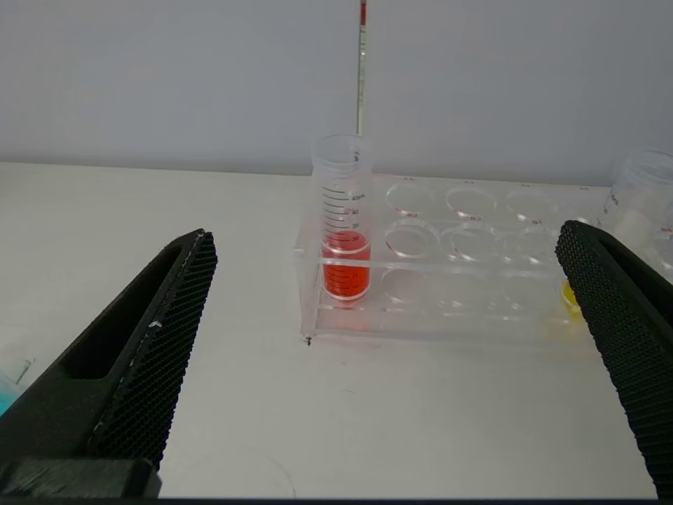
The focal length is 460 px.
Measured in 3D, the distance from the surface at (x=245, y=482) to the surface at (x=282, y=27) is 30.3 cm.
Looking at the surface at (x=245, y=482) and the surface at (x=5, y=80), the one further back is the surface at (x=5, y=80).
The z-distance from the camera to the surface at (x=252, y=327) is 29.4 cm.
